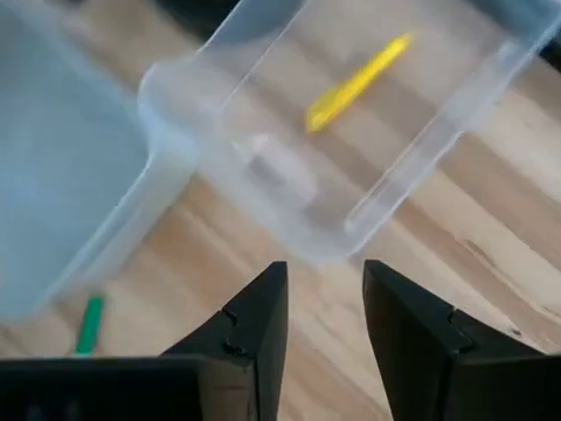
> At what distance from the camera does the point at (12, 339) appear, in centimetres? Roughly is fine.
The distance from the camera to the point at (12, 339) is 30 cm.
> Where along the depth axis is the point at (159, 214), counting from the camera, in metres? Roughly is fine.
The depth of the point at (159, 214) is 0.27 m.
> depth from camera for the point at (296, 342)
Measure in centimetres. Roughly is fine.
The point at (296, 342) sits 27 cm from the camera.
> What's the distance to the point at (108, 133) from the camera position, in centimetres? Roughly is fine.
The range from the camera to the point at (108, 133) is 28 cm.
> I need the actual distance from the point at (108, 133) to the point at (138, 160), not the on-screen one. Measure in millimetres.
The distance from the point at (108, 133) to the point at (138, 160) is 32 mm.
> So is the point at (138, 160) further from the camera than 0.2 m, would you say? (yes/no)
yes
